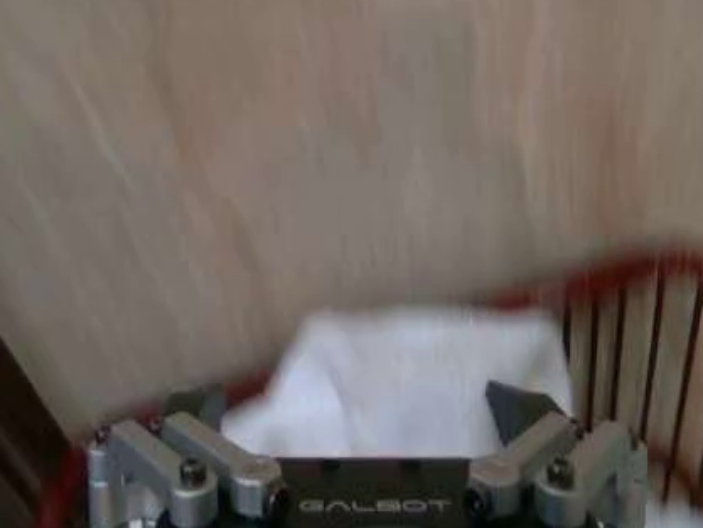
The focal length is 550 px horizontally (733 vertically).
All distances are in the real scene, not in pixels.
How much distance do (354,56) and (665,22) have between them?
0.151 metres

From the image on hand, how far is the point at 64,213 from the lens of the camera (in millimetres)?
281

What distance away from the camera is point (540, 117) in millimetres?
283

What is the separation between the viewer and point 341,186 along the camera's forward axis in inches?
11.43

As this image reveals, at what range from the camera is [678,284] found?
12.52 inches

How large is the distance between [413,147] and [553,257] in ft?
0.352

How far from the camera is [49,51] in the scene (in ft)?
0.780

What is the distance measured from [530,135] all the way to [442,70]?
0.059 meters

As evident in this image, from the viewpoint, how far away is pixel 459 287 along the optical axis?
332 mm

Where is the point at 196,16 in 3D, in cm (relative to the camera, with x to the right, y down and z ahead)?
(-7.1, -8.5, 23.8)

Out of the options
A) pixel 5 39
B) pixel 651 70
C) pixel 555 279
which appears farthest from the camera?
pixel 555 279

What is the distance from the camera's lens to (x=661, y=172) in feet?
1.005

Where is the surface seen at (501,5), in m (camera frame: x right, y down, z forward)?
(0.070, -0.091, 0.251)

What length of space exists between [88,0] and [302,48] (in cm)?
9.6

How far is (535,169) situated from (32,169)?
264 millimetres

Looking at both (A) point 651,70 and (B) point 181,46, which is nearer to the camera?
(B) point 181,46

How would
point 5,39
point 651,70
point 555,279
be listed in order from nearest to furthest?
point 5,39 → point 651,70 → point 555,279

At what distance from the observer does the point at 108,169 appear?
271mm

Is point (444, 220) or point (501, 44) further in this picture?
point (444, 220)

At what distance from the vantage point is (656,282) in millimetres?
321

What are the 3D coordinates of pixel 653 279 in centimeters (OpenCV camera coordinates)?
(17.5, 0.6, 32.1)

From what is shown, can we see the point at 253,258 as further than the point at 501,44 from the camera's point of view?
Yes

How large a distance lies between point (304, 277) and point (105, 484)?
0.572ft
